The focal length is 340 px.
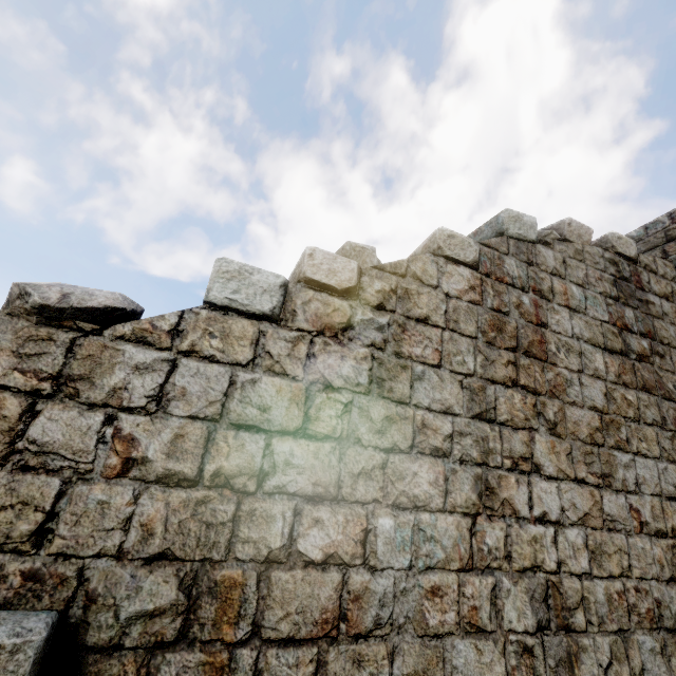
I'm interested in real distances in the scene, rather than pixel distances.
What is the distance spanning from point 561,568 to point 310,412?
3.19 m

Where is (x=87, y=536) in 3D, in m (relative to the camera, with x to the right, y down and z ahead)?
(-1.62, 1.28, 2.18)

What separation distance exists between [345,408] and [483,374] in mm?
1813

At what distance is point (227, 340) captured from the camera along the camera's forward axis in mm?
2896

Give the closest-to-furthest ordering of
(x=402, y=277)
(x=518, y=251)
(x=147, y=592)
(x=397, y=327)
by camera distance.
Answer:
(x=147, y=592) → (x=397, y=327) → (x=402, y=277) → (x=518, y=251)

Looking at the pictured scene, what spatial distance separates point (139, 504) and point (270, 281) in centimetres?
201

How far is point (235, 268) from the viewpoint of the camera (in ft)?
10.0

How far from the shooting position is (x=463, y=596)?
10.0ft

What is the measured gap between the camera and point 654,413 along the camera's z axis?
16.2 feet

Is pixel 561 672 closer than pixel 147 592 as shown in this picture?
No

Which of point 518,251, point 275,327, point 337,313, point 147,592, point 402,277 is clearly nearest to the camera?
point 147,592

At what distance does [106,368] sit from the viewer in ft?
8.17

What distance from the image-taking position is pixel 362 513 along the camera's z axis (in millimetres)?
2918

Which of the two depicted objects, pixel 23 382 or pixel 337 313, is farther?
pixel 337 313

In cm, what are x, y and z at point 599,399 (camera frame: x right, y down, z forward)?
(354, 84, 458)

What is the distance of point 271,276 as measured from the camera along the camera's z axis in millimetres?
3178

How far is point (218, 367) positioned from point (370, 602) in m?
2.28

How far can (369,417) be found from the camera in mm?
3207

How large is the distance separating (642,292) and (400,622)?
639 cm

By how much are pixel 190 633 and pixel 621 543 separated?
15.3ft

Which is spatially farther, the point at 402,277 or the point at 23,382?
the point at 402,277

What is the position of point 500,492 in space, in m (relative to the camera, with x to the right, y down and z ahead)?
(1.70, 1.62, 3.55)

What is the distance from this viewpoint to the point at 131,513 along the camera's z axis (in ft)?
7.54
